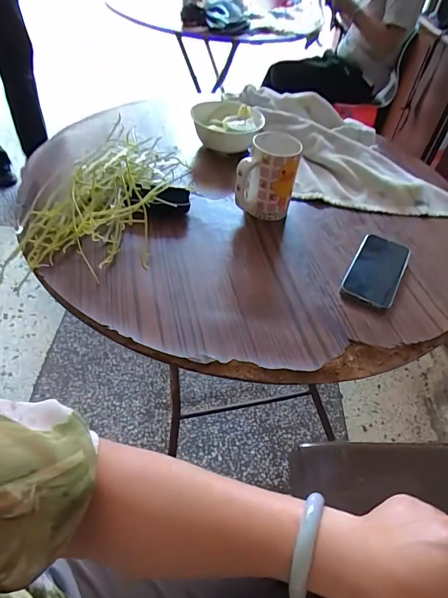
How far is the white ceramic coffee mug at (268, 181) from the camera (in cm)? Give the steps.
Edges: (277, 131), (256, 218)
Physical size across the view ≈ 15.2 cm
Apparent size = √((277 − 256)² + (218 − 131)²) = 89 px
Focal length ≈ 370 px
Depth = focal length × physical size / apparent size = 370 × 15.2 / 89 = 63.2 cm
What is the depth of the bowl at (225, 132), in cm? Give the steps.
Edges: (192, 120), (265, 120)
Physical size across the view ≈ 15.2 cm
Apparent size = 265 − 192 = 73 px
Depth = focal length × physical size / apparent size = 370 × 15.2 / 73 = 77.0 cm
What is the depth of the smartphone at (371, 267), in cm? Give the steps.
Edges: (390, 240), (363, 303)
Physical size across the view ≈ 10.9 cm
Apparent size = √((390 − 363)² + (303 − 240)²) = 69 px
Depth = focal length × physical size / apparent size = 370 × 10.9 / 69 = 58.4 cm
